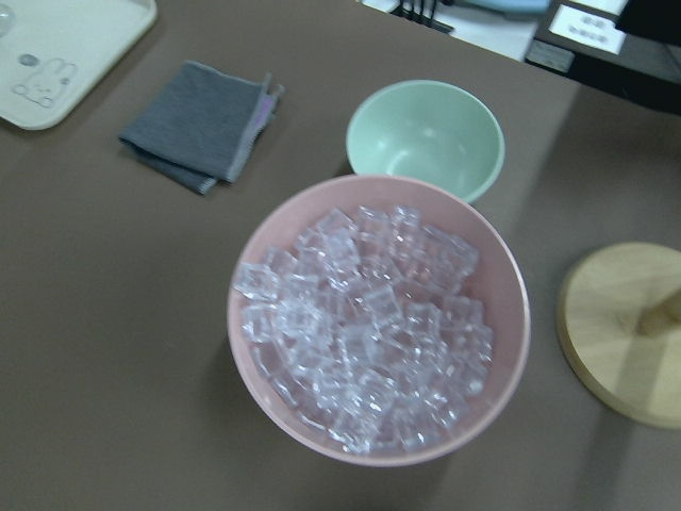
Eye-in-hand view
[request] Can you tell how far the spot at (156,147) is from the camera? (Unit: m) Return JSON.
[reply] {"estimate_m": 0.501}
[request] I'd like the distance from the camera to the spot at (614,220). (Unit: m) Return JSON.
[reply] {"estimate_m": 0.446}
[request] Which of the spot at (54,198) or the spot at (530,490) is the shorter distance from the camera? Return JSON.
[reply] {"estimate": "spot at (530,490)"}
[request] Check whether the distance from the camera to the spot at (221,217) is below 0.6 meters. Return JSON.
[reply] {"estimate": true}
